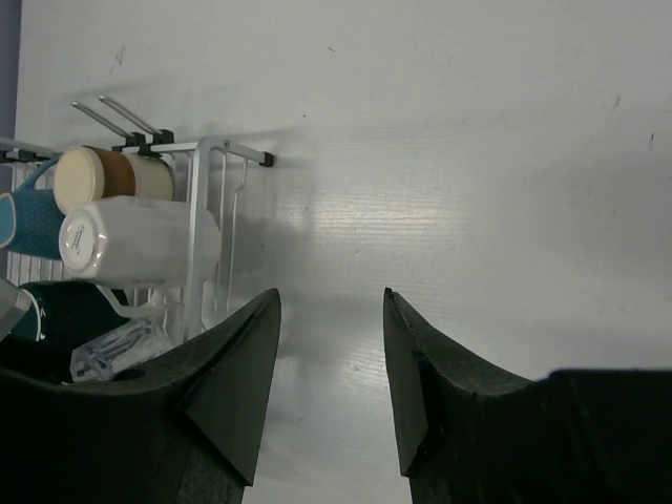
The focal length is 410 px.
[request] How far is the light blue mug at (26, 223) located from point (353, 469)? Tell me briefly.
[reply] Approximately 14.9 inches.
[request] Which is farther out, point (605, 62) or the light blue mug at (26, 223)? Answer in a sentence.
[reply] The light blue mug at (26, 223) is farther.
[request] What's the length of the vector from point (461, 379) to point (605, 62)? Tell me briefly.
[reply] ~13.1 inches
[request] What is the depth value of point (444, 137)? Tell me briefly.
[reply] About 13.9 inches from the camera.
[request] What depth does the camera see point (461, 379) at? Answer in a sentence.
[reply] The camera is 2.8 inches from point (461, 379).
